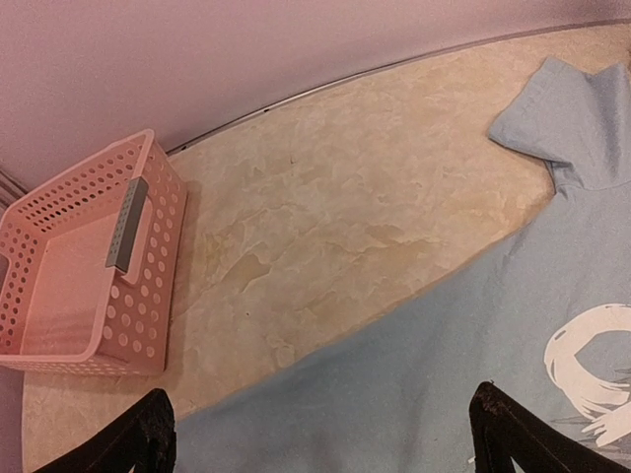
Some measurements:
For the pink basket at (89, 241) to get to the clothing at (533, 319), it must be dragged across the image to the right.
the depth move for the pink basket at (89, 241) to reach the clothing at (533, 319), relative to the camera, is closer
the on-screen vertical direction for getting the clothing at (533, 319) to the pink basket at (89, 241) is up
